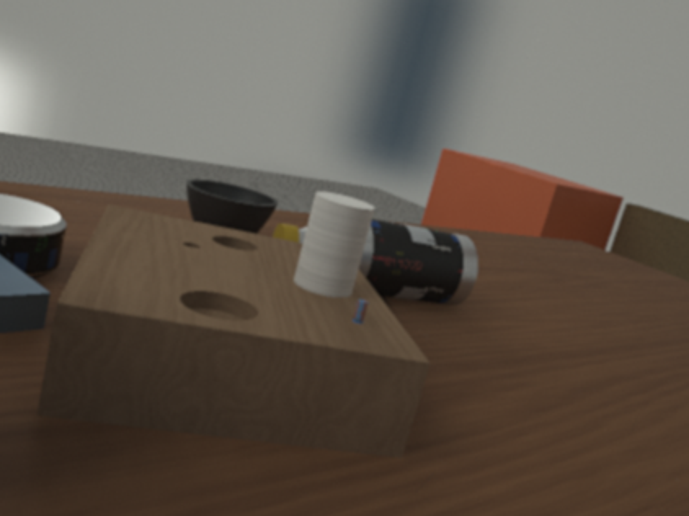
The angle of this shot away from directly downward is 77 degrees.
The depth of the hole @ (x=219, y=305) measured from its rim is 0.9 cm.
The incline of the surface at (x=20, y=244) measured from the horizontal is 90 degrees.
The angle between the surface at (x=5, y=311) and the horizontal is 90 degrees.
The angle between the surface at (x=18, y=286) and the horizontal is 1 degree.
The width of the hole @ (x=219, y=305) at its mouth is 3.7 cm.
